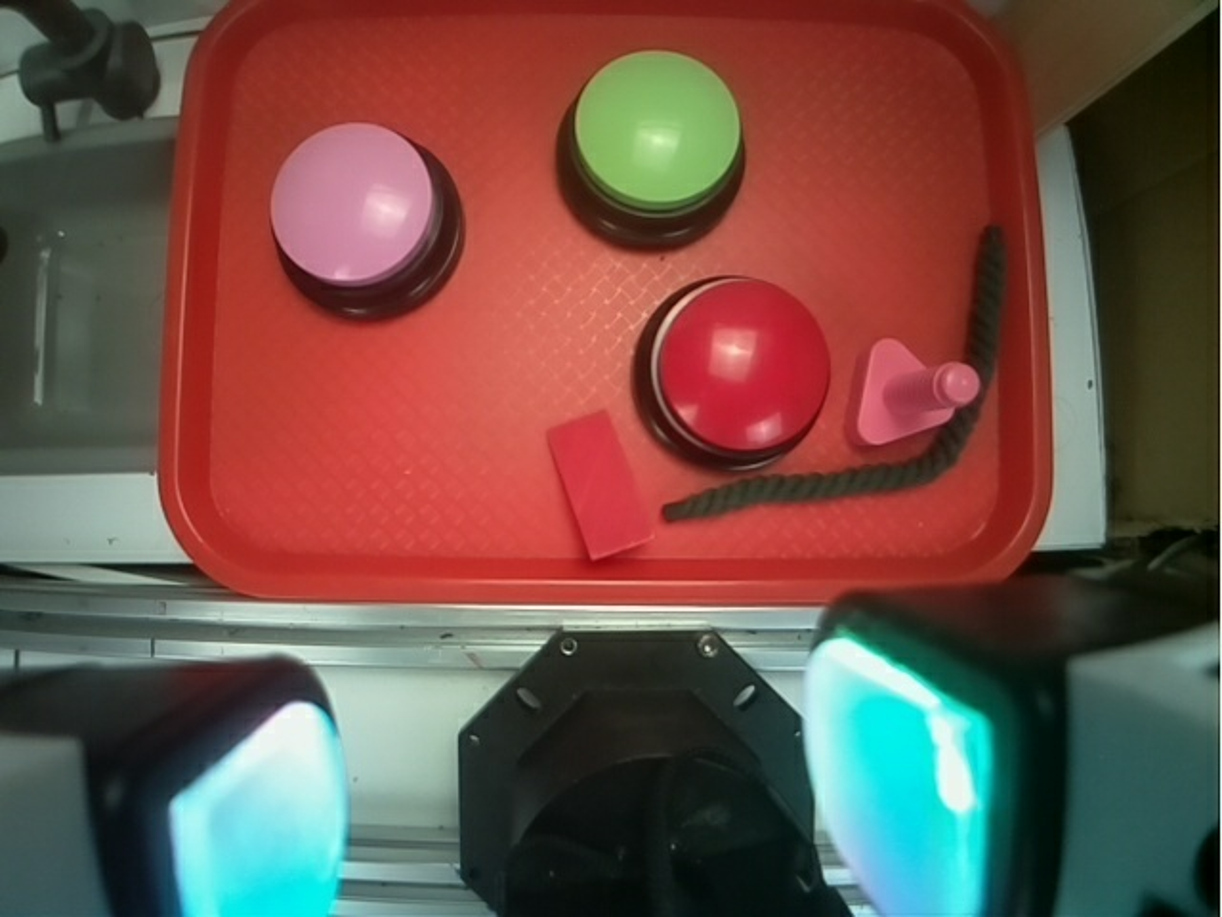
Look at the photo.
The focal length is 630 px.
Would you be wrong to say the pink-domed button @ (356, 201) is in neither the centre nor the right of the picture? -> no
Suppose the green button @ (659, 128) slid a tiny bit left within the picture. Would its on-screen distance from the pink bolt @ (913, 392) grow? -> yes
